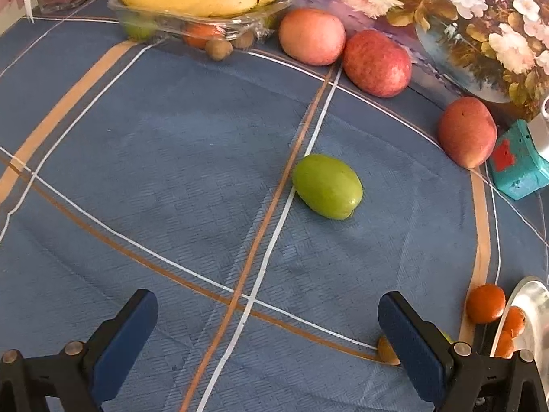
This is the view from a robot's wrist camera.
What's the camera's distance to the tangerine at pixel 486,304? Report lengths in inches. approximately 6.2in
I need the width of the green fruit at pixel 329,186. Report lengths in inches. approximately 1.9in
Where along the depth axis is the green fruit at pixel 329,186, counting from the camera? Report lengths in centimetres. approximately 16.4cm
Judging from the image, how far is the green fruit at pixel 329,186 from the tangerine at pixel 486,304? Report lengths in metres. approximately 0.174m
